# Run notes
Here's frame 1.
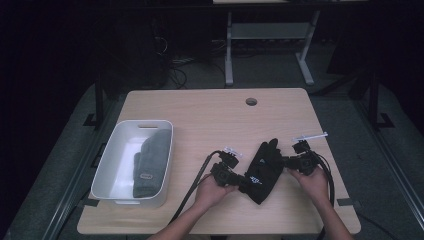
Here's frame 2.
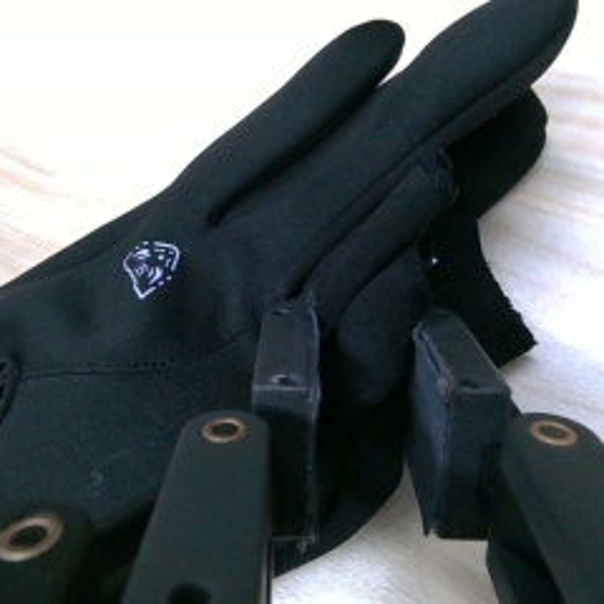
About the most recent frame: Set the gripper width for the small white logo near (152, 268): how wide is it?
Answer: 0.5 in
